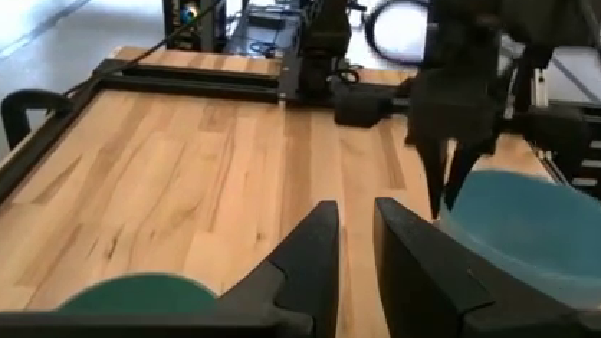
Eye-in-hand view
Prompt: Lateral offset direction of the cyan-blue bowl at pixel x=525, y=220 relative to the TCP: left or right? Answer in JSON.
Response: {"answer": "right"}

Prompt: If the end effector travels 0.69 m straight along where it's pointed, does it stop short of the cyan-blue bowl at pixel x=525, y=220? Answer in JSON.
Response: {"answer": false}

